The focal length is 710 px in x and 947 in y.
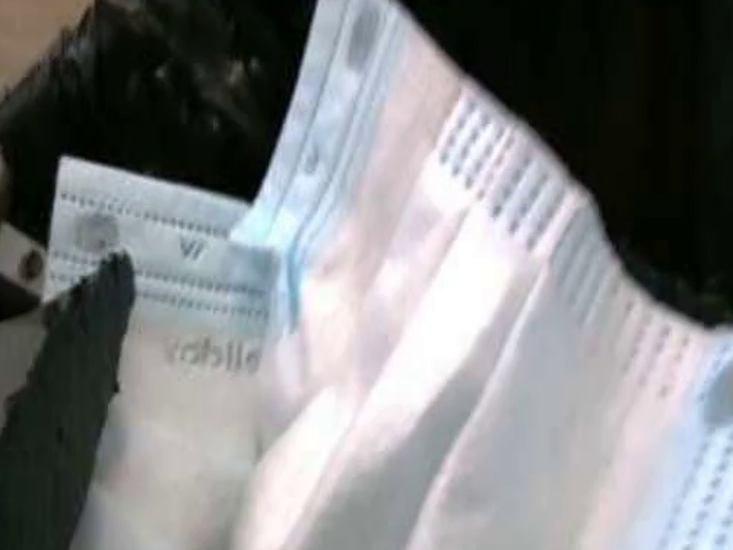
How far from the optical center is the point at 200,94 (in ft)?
0.630

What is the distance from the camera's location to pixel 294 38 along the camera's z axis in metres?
0.195

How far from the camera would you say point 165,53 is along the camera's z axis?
0.190 meters

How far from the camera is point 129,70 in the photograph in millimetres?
189

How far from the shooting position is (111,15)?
18.9 cm

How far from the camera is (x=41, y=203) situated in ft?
0.598

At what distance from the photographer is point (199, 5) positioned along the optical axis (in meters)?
0.192

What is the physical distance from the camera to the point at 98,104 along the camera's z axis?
18.8 cm
